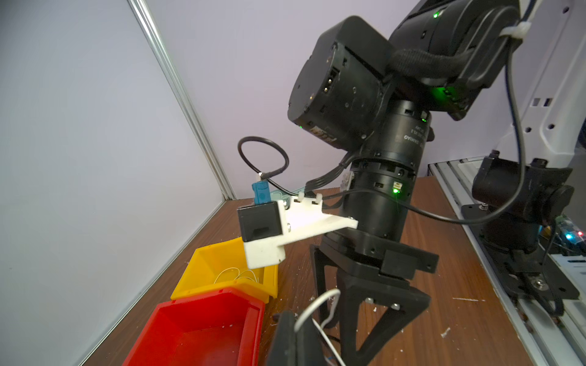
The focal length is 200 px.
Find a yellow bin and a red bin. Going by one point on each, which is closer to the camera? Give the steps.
Yellow bin: at (218, 257), depth ≈ 46.3 cm
Red bin: at (202, 329), depth ≈ 37.9 cm
Compare the depths: 37.9 < 46.3
Answer: red bin
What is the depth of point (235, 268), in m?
0.470
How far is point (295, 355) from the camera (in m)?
0.067
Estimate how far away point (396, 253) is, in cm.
13.5
